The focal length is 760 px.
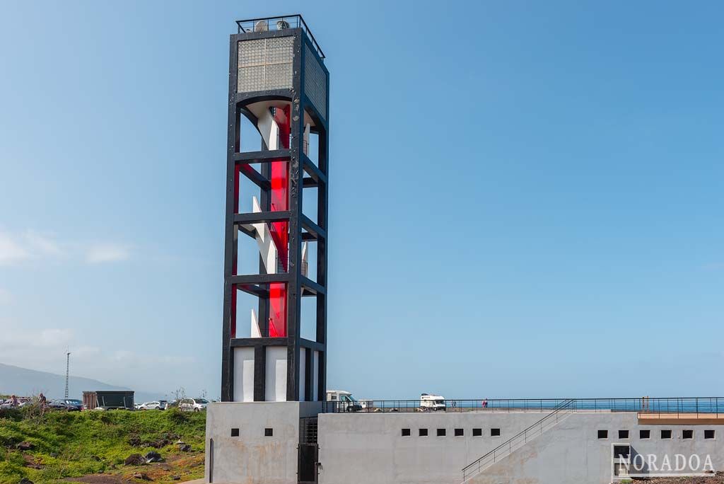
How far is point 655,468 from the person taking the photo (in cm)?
3906

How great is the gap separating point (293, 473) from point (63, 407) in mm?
41397

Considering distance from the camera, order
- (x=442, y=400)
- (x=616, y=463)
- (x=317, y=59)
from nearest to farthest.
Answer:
(x=616, y=463) → (x=317, y=59) → (x=442, y=400)

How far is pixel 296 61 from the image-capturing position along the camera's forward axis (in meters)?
45.3

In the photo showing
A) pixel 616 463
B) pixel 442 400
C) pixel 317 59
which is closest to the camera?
pixel 616 463

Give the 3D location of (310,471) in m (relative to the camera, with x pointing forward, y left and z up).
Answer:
(40.78, 2.77, -12.38)

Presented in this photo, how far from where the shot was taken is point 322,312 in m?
48.3

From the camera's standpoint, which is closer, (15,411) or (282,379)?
(282,379)

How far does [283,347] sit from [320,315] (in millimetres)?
6060

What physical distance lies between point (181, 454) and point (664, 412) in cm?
3402

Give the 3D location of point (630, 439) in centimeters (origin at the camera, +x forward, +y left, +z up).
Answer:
(3925, -1394, -1023)

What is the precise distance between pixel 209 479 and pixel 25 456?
17.6 metres

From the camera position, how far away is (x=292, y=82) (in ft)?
148

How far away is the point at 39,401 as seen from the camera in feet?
213

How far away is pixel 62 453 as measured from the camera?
182 ft

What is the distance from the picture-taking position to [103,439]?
60.8 meters

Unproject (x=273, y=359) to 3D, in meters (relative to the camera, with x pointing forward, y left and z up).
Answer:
(42.78, 4.98, -6.66)

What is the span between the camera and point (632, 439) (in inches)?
1545

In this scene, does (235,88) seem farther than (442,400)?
No

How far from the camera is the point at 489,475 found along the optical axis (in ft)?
128

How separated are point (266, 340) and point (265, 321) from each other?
3370mm

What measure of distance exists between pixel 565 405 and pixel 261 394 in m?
16.7

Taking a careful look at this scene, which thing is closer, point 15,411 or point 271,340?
point 271,340
